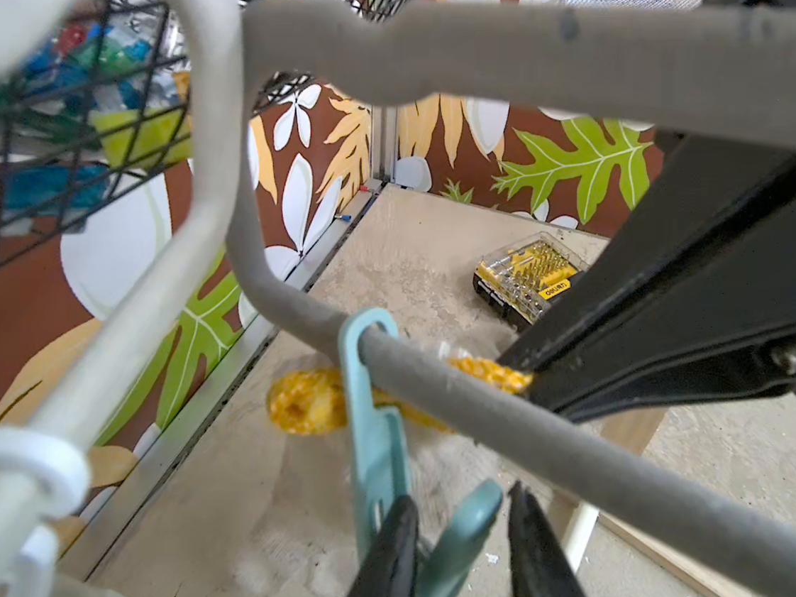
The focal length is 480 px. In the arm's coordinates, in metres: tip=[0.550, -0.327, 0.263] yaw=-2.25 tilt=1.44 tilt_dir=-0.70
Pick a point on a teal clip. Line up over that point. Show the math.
Teal clip: at (382, 478)
Spot straight below the gripper: (469, 520)
Error right in the image ≈ -0.018 m
Error up in the image ≈ 0.007 m
Image right, in the arm's axes = (cos(yaw), sin(yaw)) = (cos(-2.25), sin(-2.25)) = (-0.628, -0.778)
Image up, in the arm's axes = (-sin(yaw), cos(yaw)) = (0.778, -0.628)
Move = error right × image right + error up × image up = -0.018 × (-0.628, -0.778) + 0.007 × (0.778, -0.628) = (0.017, 0.010) m
Goal = tip + move = (0.550, -0.327) + (0.017, 0.010) = (0.567, -0.317) m
Length of the move = √(0.017² + 0.010²) = 0.01972 m
Already lined up (within 0.02 m)? 0.01972 < 0.02, so yes
